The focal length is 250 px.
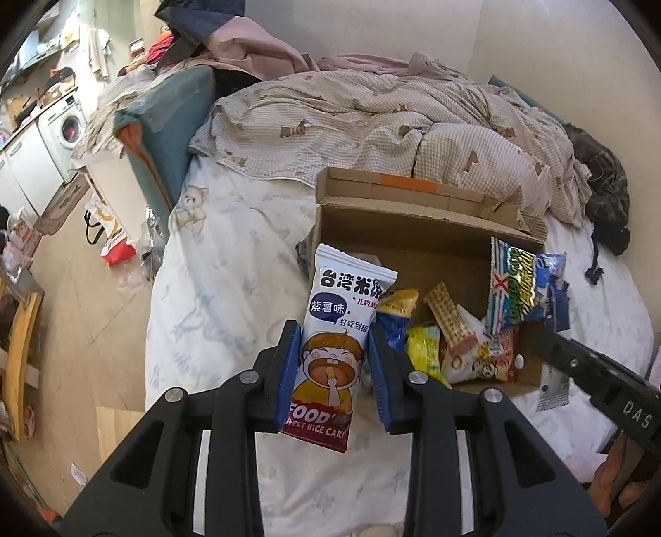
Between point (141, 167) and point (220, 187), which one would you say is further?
point (220, 187)

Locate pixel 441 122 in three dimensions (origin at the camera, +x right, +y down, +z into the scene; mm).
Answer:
(270, -353, 515)

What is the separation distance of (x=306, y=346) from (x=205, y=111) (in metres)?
0.75

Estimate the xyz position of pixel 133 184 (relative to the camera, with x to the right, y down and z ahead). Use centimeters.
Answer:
(-62.4, -25.2, 58.8)

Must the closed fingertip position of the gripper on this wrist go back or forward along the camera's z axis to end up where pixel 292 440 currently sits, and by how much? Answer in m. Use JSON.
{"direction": "forward", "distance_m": 0.104}

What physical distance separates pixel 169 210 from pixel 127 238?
0.66 m

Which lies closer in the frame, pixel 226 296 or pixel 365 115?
pixel 226 296

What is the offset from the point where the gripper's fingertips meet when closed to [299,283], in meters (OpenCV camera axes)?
(-0.047, -0.009, 0.231)

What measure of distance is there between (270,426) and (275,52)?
106.2cm

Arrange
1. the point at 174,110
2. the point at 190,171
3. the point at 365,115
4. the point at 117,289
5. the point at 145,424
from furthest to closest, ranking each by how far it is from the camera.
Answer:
the point at 117,289 > the point at 365,115 > the point at 190,171 > the point at 174,110 > the point at 145,424

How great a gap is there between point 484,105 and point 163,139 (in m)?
0.77

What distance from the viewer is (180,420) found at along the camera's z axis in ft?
0.18

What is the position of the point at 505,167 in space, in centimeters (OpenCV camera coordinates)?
(34.2, -19.2, 39.3)

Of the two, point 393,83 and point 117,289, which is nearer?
point 393,83

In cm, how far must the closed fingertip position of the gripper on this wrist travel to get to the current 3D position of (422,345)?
16.0

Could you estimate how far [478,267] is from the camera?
332 mm

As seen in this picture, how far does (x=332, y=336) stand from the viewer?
11.4cm

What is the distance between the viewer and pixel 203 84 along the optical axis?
19.59 inches

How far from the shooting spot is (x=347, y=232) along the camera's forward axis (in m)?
0.29

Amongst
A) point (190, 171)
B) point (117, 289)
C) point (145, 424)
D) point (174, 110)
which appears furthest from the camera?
point (117, 289)

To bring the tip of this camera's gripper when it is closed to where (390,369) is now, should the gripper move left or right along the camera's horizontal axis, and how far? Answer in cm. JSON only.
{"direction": "right", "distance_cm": 2.1}

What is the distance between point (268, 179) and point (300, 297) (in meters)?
0.27

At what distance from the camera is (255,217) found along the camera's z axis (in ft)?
1.41

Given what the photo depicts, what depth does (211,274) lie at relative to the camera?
353mm

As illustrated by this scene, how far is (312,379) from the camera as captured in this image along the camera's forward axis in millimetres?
108

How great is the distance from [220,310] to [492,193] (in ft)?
1.70

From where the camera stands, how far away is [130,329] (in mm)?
727
